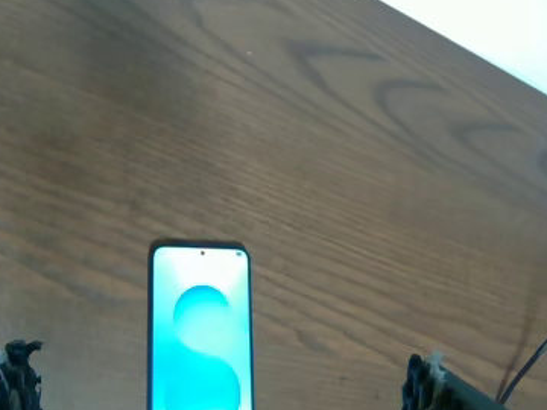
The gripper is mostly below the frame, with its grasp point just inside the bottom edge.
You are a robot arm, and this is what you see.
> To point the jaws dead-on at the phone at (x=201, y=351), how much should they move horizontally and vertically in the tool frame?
0.016 metres left, 0.159 metres down.
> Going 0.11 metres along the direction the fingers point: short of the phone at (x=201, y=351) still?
Yes.
